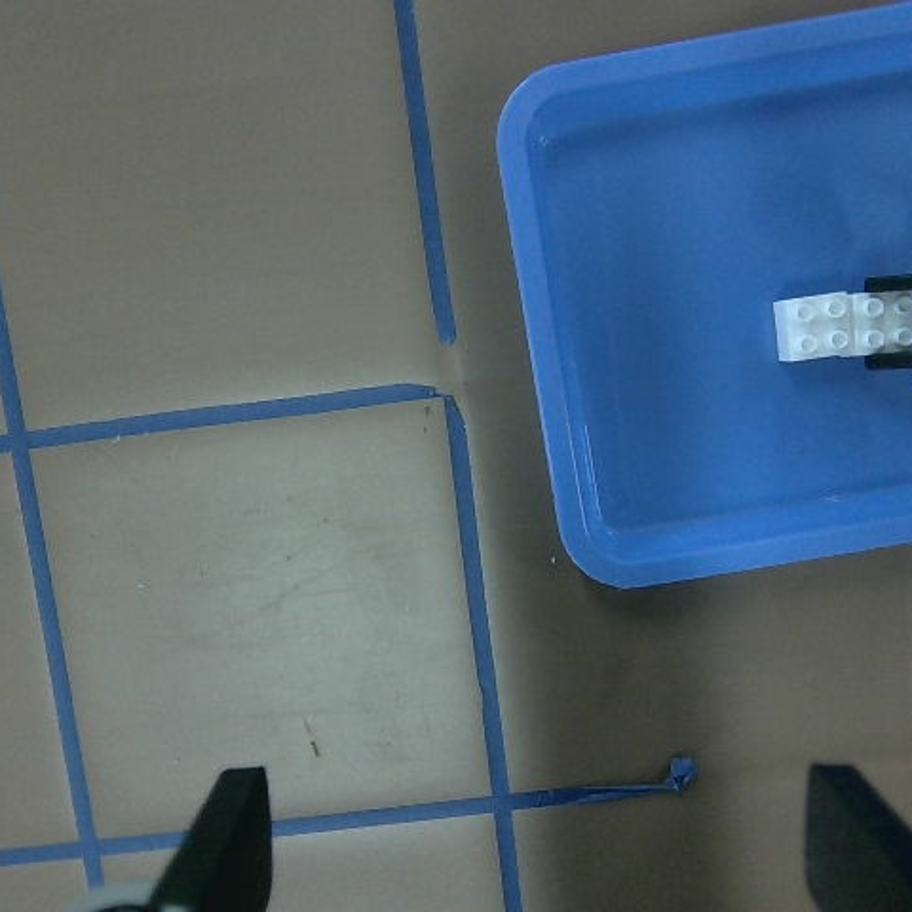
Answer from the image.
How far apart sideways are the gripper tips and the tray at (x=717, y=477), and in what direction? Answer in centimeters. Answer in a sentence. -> Measured sideways from the fingers, the position of the tray at (x=717, y=477) is 12.0 cm right.
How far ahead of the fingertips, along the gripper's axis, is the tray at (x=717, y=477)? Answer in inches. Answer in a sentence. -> In the pointing direction, the distance still to close between the jaws and the tray at (x=717, y=477) is 12.7 in.
